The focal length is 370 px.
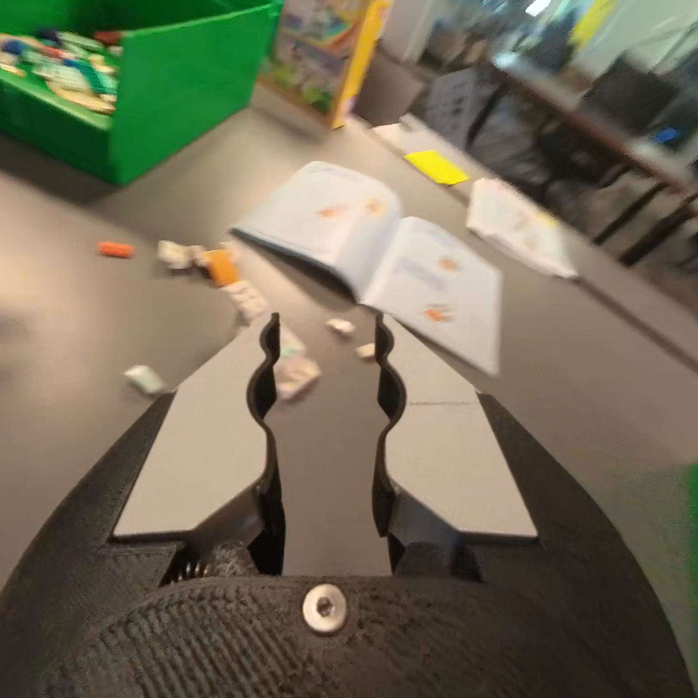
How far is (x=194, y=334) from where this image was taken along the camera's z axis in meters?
0.224

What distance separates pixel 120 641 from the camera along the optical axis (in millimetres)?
45

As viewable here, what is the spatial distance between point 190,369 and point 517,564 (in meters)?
0.192

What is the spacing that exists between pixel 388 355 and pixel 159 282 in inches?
7.58

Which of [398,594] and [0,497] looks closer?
[398,594]

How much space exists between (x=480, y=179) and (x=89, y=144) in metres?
0.559

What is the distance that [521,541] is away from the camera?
6.4 cm

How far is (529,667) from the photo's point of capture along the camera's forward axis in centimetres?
4.6

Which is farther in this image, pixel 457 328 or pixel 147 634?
pixel 457 328

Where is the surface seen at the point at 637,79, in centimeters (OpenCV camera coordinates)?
(182.2, -171.8, 248.3)

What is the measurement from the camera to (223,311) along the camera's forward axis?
24.4cm

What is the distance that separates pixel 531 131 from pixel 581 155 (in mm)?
2867

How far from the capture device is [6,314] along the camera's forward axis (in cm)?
18.4

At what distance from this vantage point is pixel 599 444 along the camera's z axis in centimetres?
31.7

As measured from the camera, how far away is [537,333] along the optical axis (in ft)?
1.275

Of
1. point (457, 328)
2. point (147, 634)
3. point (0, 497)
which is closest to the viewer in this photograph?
point (147, 634)

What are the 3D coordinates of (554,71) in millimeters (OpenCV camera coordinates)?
(2487, -3395, 4708)

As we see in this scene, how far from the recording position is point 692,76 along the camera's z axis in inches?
172.17

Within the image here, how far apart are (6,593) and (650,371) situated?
0.541 metres

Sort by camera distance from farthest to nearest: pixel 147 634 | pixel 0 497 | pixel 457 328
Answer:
pixel 457 328, pixel 0 497, pixel 147 634

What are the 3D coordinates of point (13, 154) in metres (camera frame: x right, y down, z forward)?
(-0.240, -0.139, 0.251)

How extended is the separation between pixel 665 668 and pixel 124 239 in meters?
0.301
